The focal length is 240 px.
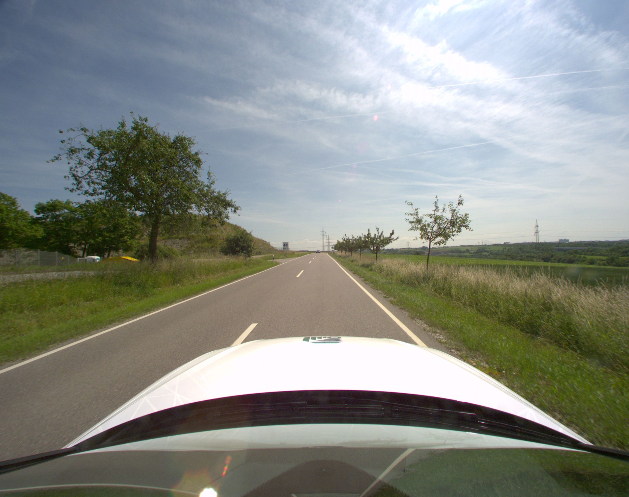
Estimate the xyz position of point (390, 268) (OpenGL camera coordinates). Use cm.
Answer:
(465, -139, -1536)

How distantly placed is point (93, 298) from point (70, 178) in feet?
16.3

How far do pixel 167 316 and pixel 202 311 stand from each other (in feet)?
2.56

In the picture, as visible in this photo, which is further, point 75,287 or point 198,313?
point 75,287

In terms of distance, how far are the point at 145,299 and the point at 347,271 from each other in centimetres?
1123

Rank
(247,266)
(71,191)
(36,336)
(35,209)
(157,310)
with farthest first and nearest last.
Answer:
(35,209) → (247,266) → (71,191) → (157,310) → (36,336)

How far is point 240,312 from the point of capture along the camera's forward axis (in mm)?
5822

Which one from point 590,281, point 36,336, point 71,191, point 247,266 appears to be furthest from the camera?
point 247,266

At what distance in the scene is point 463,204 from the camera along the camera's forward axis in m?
11.0

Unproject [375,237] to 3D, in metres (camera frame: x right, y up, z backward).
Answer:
(5.41, 0.94, -22.53)

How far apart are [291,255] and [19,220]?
46999 millimetres

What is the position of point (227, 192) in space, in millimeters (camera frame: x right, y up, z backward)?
(-5862, 3465, -15169)

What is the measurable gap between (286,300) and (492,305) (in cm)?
550

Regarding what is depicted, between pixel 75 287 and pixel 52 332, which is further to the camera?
pixel 75 287

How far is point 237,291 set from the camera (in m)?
9.03

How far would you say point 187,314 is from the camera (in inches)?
231

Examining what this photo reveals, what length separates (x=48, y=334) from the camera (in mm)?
4438

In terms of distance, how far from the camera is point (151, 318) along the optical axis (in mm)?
5646

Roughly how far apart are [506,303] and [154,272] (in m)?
12.6

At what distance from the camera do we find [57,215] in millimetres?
38948

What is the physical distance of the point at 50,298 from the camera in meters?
6.20

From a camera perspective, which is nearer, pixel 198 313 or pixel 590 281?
pixel 198 313

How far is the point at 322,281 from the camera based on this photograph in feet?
36.2
